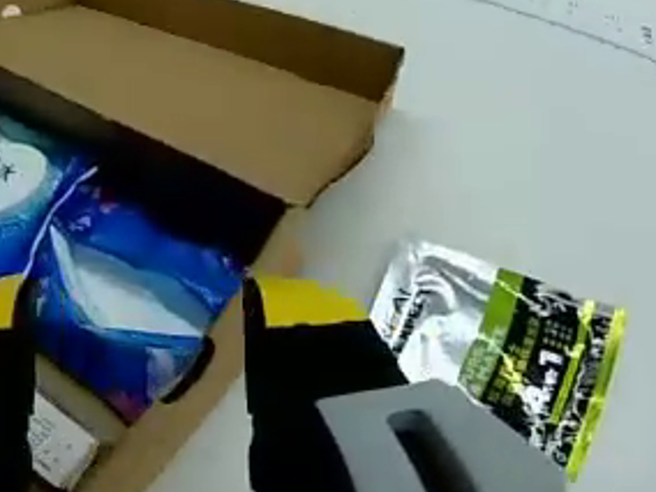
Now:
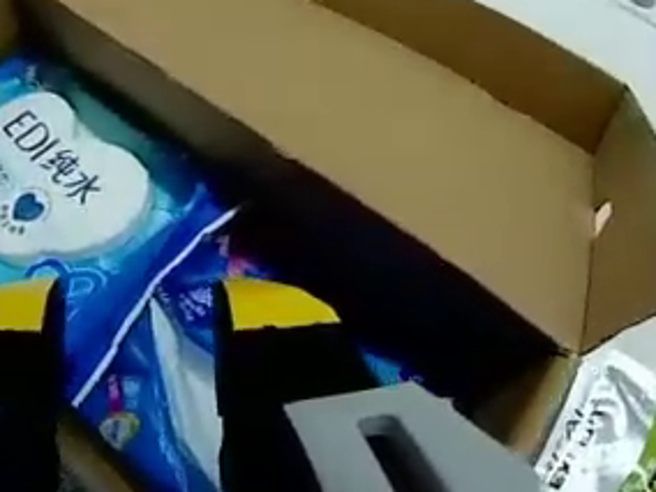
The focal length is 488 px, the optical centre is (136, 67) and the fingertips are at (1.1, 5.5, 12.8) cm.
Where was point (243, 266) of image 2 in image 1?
[112, 206]
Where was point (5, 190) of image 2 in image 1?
out of view
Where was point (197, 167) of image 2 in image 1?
[75, 148]
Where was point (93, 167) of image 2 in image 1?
[10, 159]
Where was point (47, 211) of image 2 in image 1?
out of view
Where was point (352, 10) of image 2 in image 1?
[193, 33]
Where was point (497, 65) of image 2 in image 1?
[306, 56]
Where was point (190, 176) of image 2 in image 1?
[70, 154]
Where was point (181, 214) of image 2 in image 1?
[65, 176]
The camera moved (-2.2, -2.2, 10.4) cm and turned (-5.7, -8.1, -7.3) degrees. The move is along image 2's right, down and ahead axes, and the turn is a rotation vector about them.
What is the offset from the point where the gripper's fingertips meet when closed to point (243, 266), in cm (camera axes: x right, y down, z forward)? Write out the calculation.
Match in image 1: (112, 206)
Lens distortion: too large to triangulate
Estimated depth: about 15.8 cm
Right of the camera: about 3.8 cm
Down from the camera: about 7.0 cm
From the fingertips = (right, down, depth) - fingertips = (3.8, 7.0, 15.8) - (1.1, 5.5, 12.8) = (2.7, 1.5, 3.0) cm
Would the fingertips close on that exact spot? no
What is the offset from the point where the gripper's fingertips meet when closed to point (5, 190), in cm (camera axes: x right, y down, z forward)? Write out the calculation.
Match in image 1: out of view, so can't triangulate
Estimated depth: about 20.3 cm
Right of the camera: about -5.7 cm
Down from the camera: about 5.4 cm
From the fingertips = (right, down, depth) - fingertips = (-5.7, 5.4, 20.3) - (1.1, 5.5, 12.8) = (-6.8, -0.1, 7.5) cm
Would the fingertips close on that exact spot? no
